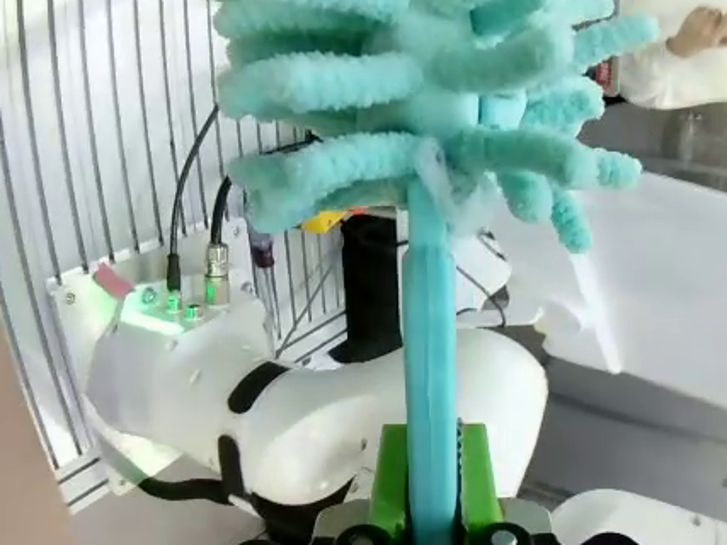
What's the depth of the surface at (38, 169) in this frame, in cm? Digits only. 48
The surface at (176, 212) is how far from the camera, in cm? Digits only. 59
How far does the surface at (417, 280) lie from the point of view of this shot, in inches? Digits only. 4
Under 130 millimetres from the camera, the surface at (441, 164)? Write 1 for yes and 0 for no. 1
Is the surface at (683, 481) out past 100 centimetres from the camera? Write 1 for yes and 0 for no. 1
